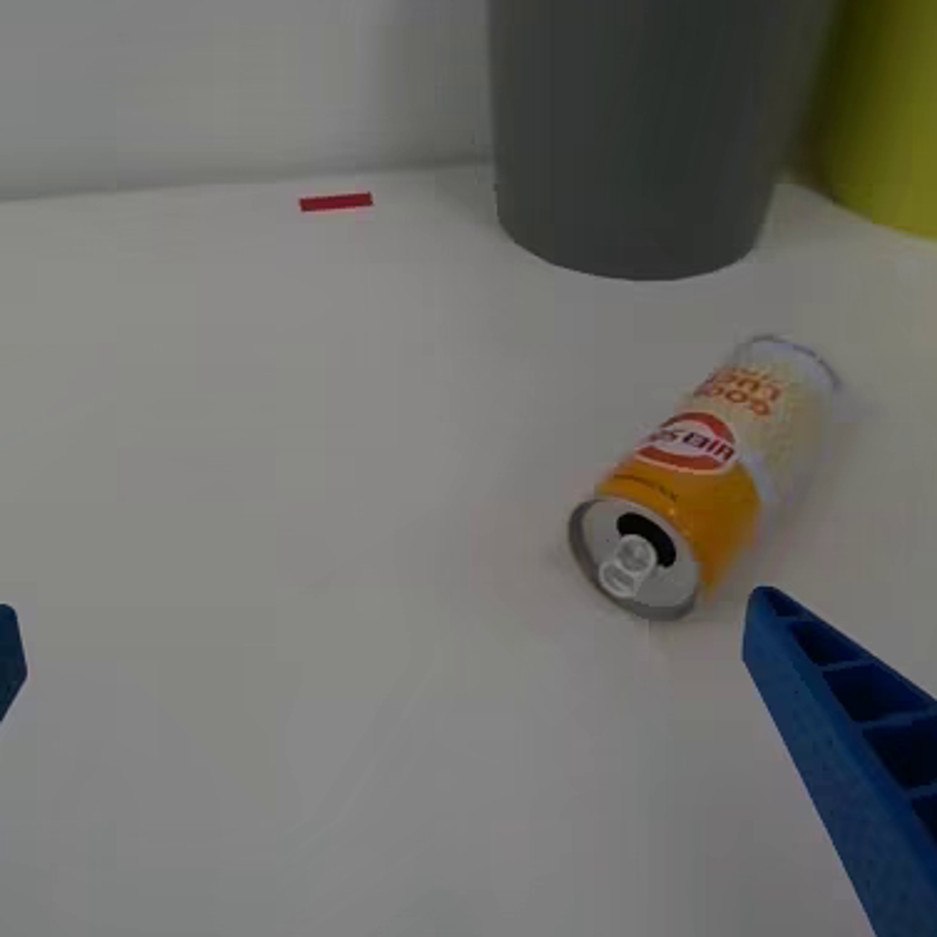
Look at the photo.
Query: How wide does the hand have to open to take the can at pixel [674, 518]? Tell me briefly.
Result: Close to 2.0 inches.
